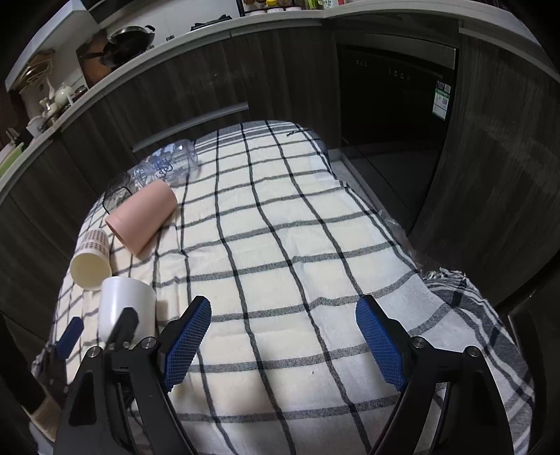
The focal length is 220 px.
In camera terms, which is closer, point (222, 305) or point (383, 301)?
point (383, 301)

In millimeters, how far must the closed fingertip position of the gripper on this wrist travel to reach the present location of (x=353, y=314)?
86

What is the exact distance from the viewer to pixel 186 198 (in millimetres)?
335

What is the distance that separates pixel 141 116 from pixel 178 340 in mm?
1022

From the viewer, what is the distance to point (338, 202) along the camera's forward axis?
0.888 ft

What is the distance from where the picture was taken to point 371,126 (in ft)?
2.15

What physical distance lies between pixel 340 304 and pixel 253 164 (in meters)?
0.28

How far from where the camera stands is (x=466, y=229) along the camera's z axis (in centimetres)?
35.8

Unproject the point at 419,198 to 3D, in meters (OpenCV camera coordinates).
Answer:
(0.391, -0.121, 0.524)

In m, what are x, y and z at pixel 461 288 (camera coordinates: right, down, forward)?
(0.171, 0.045, 0.151)

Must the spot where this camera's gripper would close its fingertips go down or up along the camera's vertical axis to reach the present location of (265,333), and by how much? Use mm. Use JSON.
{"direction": "down", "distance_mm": 48}

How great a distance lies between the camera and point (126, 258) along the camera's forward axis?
275mm

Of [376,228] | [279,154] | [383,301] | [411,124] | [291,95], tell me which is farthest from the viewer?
[291,95]

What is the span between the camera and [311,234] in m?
0.25

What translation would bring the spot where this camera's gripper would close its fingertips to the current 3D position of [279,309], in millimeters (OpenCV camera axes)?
(-5, 29, 69)

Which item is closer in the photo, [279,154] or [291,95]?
[279,154]

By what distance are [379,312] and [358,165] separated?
93.3 cm

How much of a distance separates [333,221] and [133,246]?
0.27 metres

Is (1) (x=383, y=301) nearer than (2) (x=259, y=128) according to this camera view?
Yes

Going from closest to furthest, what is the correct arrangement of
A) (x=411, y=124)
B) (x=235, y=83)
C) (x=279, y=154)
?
(x=279, y=154), (x=411, y=124), (x=235, y=83)

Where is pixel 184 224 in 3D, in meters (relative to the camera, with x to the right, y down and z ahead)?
(-0.146, -0.025, 0.296)

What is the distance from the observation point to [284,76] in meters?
0.71

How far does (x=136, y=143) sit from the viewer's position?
76.6 centimetres

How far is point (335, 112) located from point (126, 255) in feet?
3.27

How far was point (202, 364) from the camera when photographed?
0.17 metres

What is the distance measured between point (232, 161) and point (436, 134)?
18.02 inches

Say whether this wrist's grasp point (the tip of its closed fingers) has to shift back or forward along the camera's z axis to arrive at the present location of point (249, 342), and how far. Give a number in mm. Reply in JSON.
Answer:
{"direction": "forward", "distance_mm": 53}
